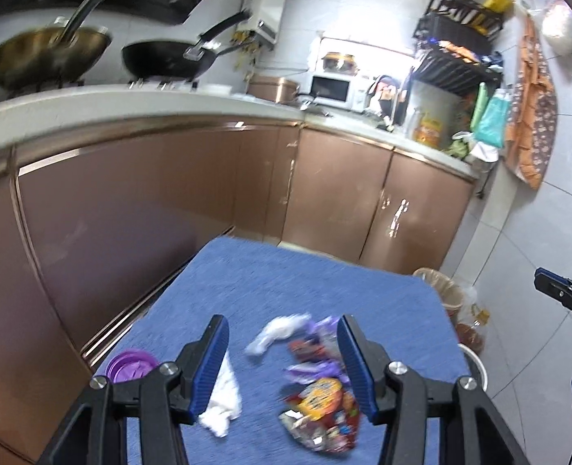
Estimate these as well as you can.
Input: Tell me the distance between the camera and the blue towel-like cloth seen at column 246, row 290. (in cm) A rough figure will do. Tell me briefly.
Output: Somewhere near 46 cm.
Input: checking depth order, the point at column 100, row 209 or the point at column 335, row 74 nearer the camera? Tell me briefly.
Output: The closer one is the point at column 100, row 209.
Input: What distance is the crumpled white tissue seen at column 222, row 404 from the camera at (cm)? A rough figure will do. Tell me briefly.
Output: About 23 cm from the camera.
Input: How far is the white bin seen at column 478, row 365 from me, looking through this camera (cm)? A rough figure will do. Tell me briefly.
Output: I'd estimate 57 cm.
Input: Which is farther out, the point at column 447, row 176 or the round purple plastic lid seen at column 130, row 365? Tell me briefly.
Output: The point at column 447, row 176, by depth.
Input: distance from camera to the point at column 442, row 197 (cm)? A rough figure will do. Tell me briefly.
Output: Looks like 106 cm.
